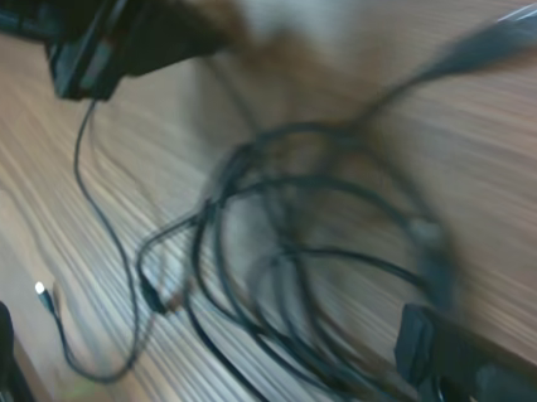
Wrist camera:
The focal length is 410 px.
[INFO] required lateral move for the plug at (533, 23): Right
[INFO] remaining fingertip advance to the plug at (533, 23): 10.8 centimetres
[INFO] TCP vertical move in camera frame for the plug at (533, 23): Up
